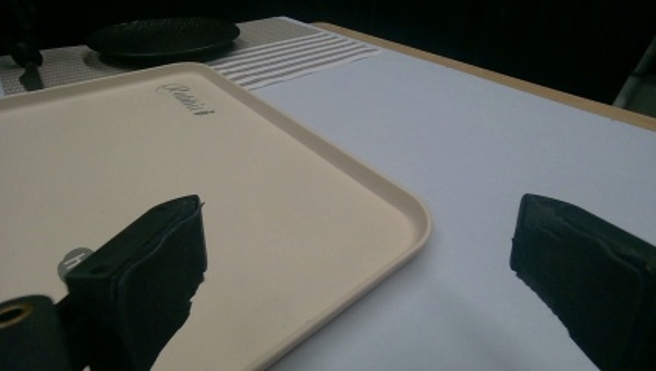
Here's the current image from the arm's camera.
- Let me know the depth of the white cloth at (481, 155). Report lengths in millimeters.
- That's 279 mm.
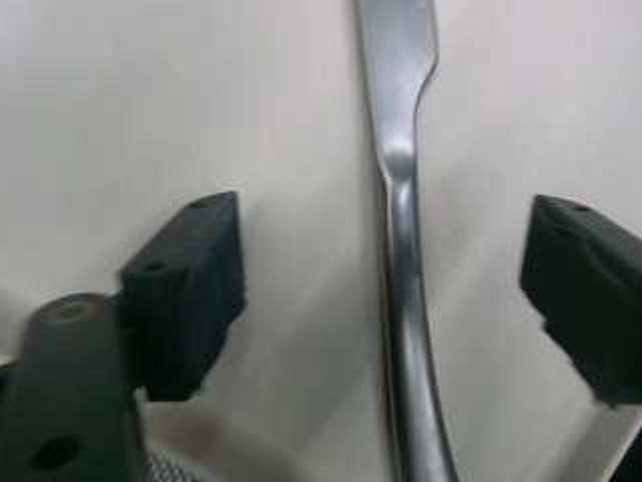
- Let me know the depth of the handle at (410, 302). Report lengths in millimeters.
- That's 113 mm.
